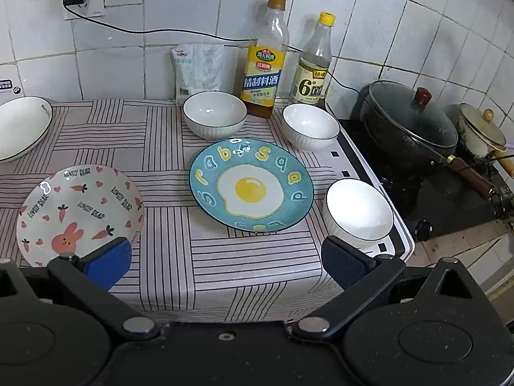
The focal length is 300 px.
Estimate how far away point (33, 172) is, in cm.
46.5
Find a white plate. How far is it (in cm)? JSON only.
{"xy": [82, 206], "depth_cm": 42.5}
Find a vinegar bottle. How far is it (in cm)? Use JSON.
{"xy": [268, 46], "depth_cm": 54.0}
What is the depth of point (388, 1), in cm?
54.4
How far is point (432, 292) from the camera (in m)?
0.06
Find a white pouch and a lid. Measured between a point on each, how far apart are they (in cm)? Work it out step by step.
White pouch: pixel (197, 63), depth ≈ 57.8 cm
Lid: pixel (407, 108), depth ≈ 56.0 cm
Difference in the image plane ≈ 47.2 cm
Depth difference = 57.8 - 56.0 = 1.8 cm
Distance = sqrt(difference in the image plane^2 + depth difference^2) = sqrt(47.2^2 + 1.8^2) = 47.2 cm
